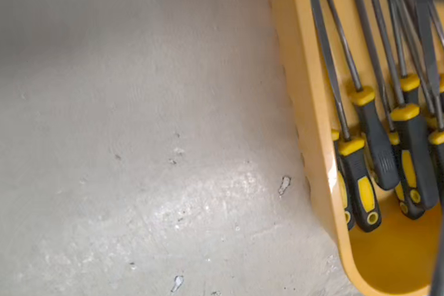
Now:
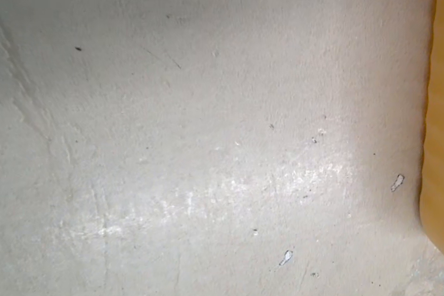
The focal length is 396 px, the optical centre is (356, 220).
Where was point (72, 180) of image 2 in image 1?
out of view
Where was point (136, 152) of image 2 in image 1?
out of view
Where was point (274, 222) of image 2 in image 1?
[151, 252]
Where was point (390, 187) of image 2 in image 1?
[276, 191]
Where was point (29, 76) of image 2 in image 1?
out of view
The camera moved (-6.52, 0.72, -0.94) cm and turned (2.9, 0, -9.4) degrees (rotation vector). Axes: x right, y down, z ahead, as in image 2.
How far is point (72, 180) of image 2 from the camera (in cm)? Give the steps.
Match in image 1: out of view, so can't triangulate
Estimated depth ~ 17.0 cm
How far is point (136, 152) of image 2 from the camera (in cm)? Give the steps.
Match in image 1: out of view, so can't triangulate
Estimated depth ~ 17.6 cm
